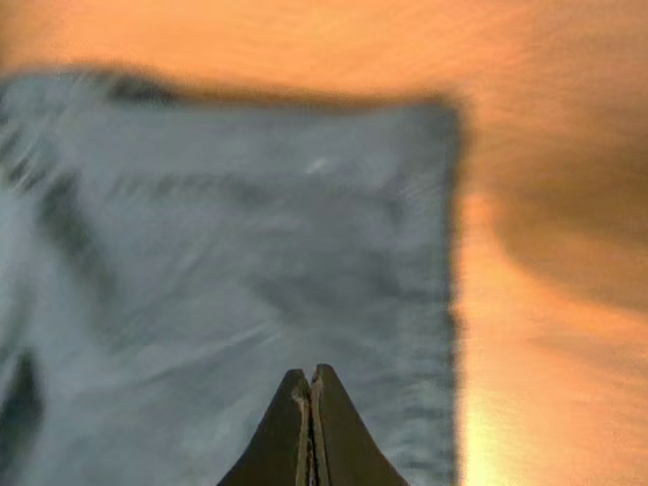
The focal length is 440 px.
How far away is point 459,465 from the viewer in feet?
0.592

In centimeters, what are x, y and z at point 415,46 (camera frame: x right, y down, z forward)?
(4.0, -8.7, 19.4)

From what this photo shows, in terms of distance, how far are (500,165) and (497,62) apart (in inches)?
1.69

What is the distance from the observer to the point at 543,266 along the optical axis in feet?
0.570

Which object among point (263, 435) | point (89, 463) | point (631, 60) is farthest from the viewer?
point (89, 463)

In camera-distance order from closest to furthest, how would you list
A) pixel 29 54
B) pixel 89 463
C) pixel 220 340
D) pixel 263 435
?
1. pixel 263 435
2. pixel 220 340
3. pixel 89 463
4. pixel 29 54

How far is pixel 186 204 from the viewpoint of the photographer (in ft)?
0.756

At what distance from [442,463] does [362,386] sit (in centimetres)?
4.4

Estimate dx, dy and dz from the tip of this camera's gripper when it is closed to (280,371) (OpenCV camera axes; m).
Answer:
(-0.017, 0.027, 0.114)

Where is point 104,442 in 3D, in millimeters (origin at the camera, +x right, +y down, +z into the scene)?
(-125, 113, 243)

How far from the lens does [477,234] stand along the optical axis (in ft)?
0.597

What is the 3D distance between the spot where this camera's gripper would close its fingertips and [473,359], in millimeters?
108

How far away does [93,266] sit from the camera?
0.824 feet

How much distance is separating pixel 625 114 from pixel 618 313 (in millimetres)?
74

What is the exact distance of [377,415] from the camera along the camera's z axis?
0.192m

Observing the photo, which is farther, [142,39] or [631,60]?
[142,39]

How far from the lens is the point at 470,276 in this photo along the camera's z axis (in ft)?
0.598

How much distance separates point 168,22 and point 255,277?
0.153m

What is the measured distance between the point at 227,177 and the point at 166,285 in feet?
0.221

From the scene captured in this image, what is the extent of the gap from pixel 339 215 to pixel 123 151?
0.136 metres

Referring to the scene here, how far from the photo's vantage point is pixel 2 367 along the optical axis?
273 millimetres

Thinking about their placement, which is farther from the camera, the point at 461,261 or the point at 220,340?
the point at 220,340

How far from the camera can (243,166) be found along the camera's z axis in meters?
0.220

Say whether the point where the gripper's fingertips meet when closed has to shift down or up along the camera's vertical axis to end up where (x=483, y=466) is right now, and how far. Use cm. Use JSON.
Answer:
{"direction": "down", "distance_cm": 5.5}

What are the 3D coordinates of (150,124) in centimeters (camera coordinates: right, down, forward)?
(-9.7, -6.6, 24.1)

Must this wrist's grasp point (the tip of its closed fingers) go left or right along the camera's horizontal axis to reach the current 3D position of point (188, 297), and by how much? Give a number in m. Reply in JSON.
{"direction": "left", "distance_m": 0.067}

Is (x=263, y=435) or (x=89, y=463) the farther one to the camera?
(x=89, y=463)
